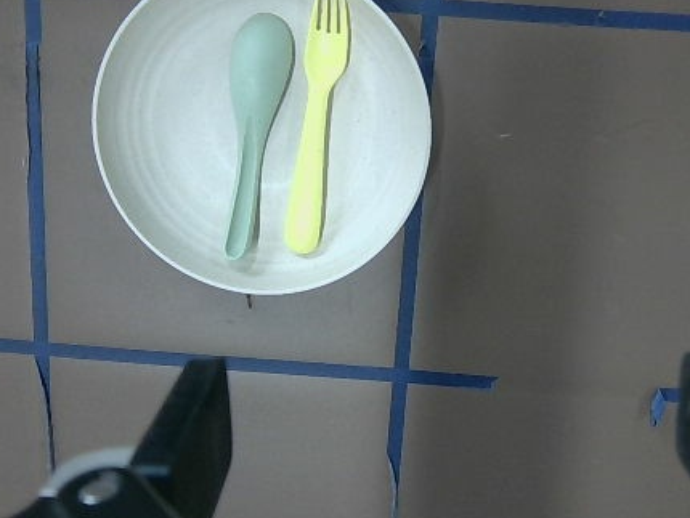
If I jog the gripper right, will it be heading away from the plate seen at (162, 103)?
Yes.
Is the straight-line distance from the robot's fingertips to the spoon seen at (262, 47) more than 70 centimetres?
No.
moving the gripper 70 centimetres forward: do the fingertips end up past the plate seen at (162, 103)?
Yes.
